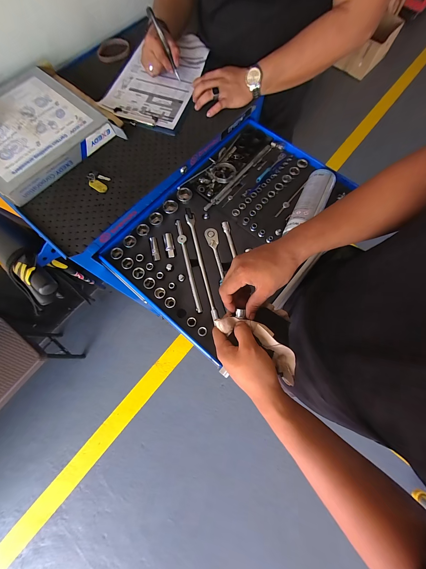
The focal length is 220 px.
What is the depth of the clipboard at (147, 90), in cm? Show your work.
Edges: (190, 34), (143, 124)
Real span ≈ 27.5 cm
Span in pixels = √((190 − 143)² + (124 − 34)²) = 102 px
Distance from the camera = focal length × real span / span in pixels = 220 × 27.5 / 102 = 59.3 cm
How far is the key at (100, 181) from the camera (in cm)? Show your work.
Edges: (87, 178), (108, 187)
Real span ≈ 5.1 cm
Span in pixels = √((108 − 87)² + (187 − 178)²) = 23 px
Distance from the camera = focal length × real span / span in pixels = 220 × 5.1 / 23 = 48.8 cm
